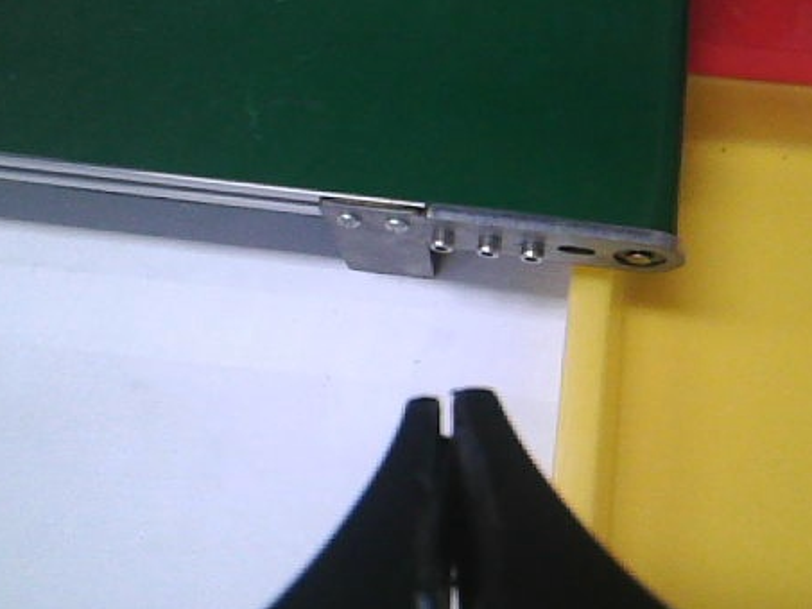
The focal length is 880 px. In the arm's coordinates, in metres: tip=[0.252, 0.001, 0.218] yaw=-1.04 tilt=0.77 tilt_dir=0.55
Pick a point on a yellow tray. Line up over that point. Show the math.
Yellow tray: pixel (791, 436)
Where the gripper would land: (477, 551)
Offset right in the picture ~ 0.110 m
Offset up in the picture ~ 0.037 m
Picture right, in the arm's axes = (cos(yaw), sin(yaw)) = (cos(-1.04), sin(-1.04)) = (0.506, -0.862)
Picture up, in the arm's axes = (-sin(yaw), cos(yaw)) = (0.862, 0.506)
Move = offset right * picture right + offset up * picture up = 0.110 * (0.506, -0.862) + 0.037 * (0.862, 0.506) = (0.088, -0.076) m
Target = tip + move = (0.252, 0.001) + (0.088, -0.076) = (0.340, -0.075) m
Length of the move = sqrt(0.088**2 + (-0.076)**2) = 0.116 m
Lined up to begin with (within 0.02 m)? 0.116 >= 0.02, so no
